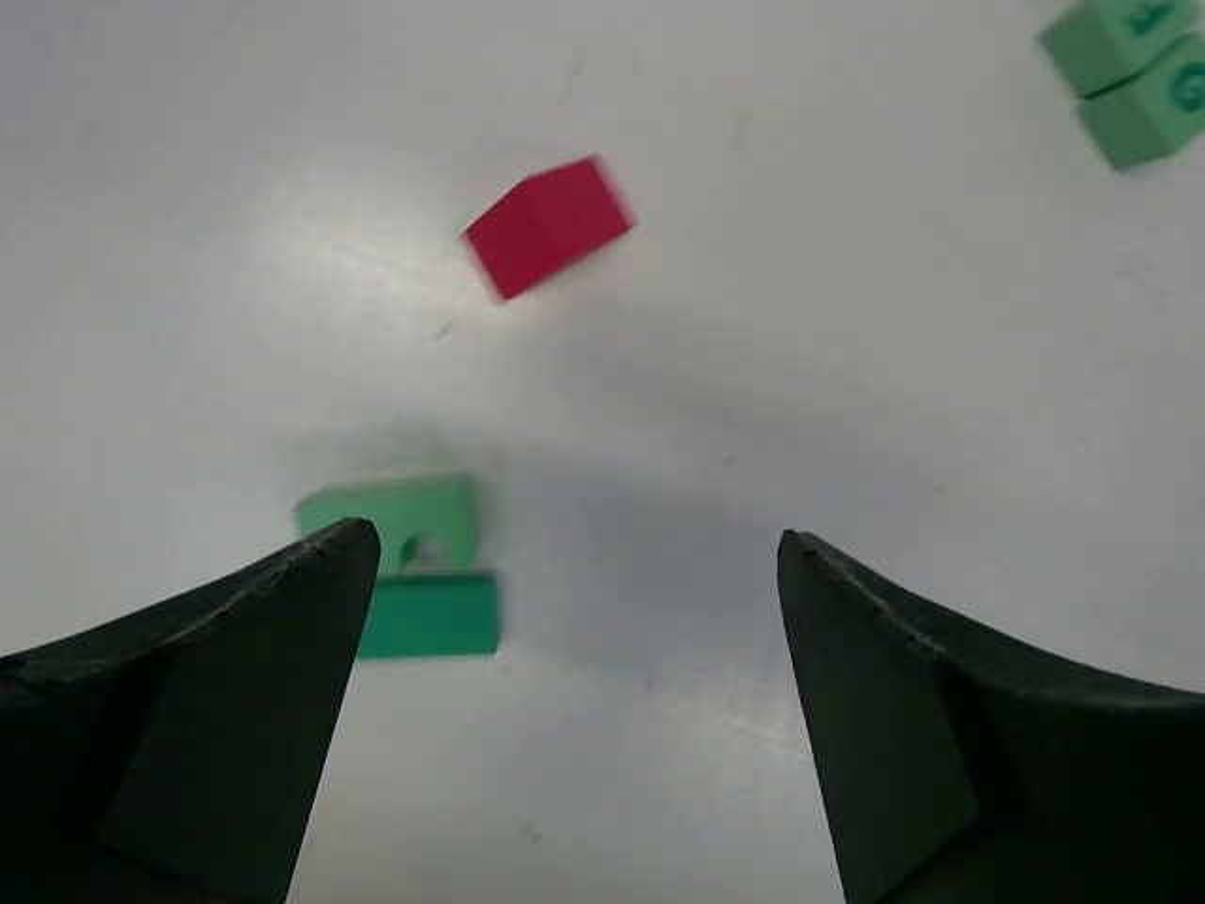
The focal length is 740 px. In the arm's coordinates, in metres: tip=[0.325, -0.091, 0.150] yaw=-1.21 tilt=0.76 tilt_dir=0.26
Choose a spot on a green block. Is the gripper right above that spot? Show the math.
Green block: pixel (1102, 42)
Going straight down, the gripper lands at: (555, 455)
Gap right in the picture ~ 0.183 m
Gap up in the picture ~ 0.146 m
Picture right, in the arm's axes = (cos(yaw), sin(yaw)) = (cos(-1.21), sin(-1.21)) = (0.353, -0.936)
Picture up, in the arm's axes = (-sin(yaw), cos(yaw)) = (0.936, 0.353)
Move = gap right * picture right + gap up * picture up = 0.183 * (0.353, -0.936) + 0.146 * (0.936, 0.353) = (0.201, -0.120) m
Target = tip + move = (0.325, -0.091) + (0.201, -0.120) = (0.526, -0.211) m
Distance to move = sqrt(0.201**2 + (-0.120)**2) = 0.234 m
Lined up (within 0.02 m)? 0.234 >= 0.02, so no
